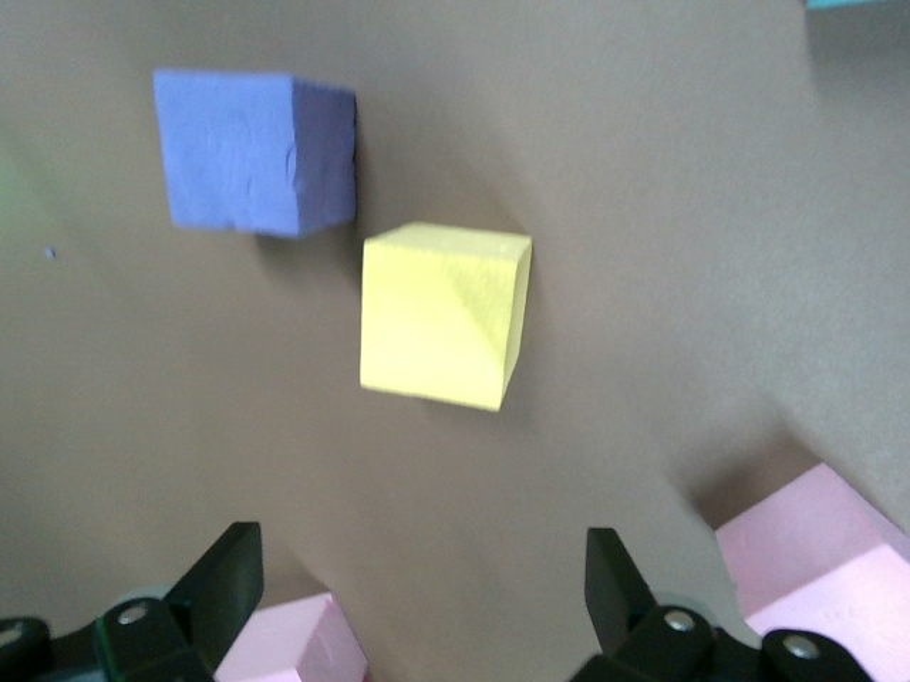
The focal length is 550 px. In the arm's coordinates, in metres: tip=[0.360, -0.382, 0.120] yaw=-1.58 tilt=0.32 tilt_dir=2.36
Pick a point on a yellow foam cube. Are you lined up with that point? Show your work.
Yellow foam cube: pixel (444, 287)
Where the gripper would land: (495, 391)
Gap right in the image ~ -0.010 m
Gap up in the image ~ 0.067 m
Image right, in the arm's axes = (cos(yaw), sin(yaw)) = (cos(-1.58), sin(-1.58)) = (-0.009, -1.000)
Image up, in the arm's axes = (-sin(yaw), cos(yaw)) = (1.000, -0.009)
Move = gap right * image right + gap up * image up = -0.010 * (-0.009, -1.000) + 0.067 * (1.000, -0.009) = (0.067, 0.009) m
Goal = tip + move = (0.360, -0.382) + (0.067, 0.009) = (0.427, -0.373) m
Distance to move = sqrt(0.067**2 + 0.009**2) = 0.068 m
Lined up (within 0.02 m)? 0.068 >= 0.02, so no
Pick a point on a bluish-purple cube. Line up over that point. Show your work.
Bluish-purple cube: pixel (258, 145)
Where the gripper would land: (495, 391)
Gap right in the image ~ -0.081 m
Gap up in the image ~ 0.119 m
Image right, in the arm's axes = (cos(yaw), sin(yaw)) = (cos(-1.58), sin(-1.58)) = (-0.009, -1.000)
Image up, in the arm's axes = (-sin(yaw), cos(yaw)) = (1.000, -0.009)
Move = gap right * image right + gap up * image up = -0.081 * (-0.009, -1.000) + 0.119 * (1.000, -0.009) = (0.120, 0.080) m
Goal = tip + move = (0.360, -0.382) + (0.120, 0.080) = (0.480, -0.302) m
Distance to move = sqrt(0.120**2 + 0.080**2) = 0.144 m
Lined up to begin with (within 0.02 m)? 0.144 >= 0.02, so no
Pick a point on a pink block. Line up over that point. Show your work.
Pink block: pixel (816, 561)
Where the gripper would land: (495, 391)
Gap right in the image ~ 0.139 m
Gap up in the image ~ -0.044 m
Image right, in the arm's axes = (cos(yaw), sin(yaw)) = (cos(-1.58), sin(-1.58)) = (-0.009, -1.000)
Image up, in the arm's axes = (-sin(yaw), cos(yaw)) = (1.000, -0.009)
Move = gap right * image right + gap up * image up = 0.139 * (-0.009, -1.000) + (-0.044) * (1.000, -0.009) = (-0.045, -0.139) m
Goal = tip + move = (0.360, -0.382) + (-0.045, -0.139) = (0.315, -0.521) m
Distance to move = sqrt((-0.045)**2 + (-0.139)**2) = 0.146 m
Lined up to begin with (within 0.02 m)? 0.146 >= 0.02, so no
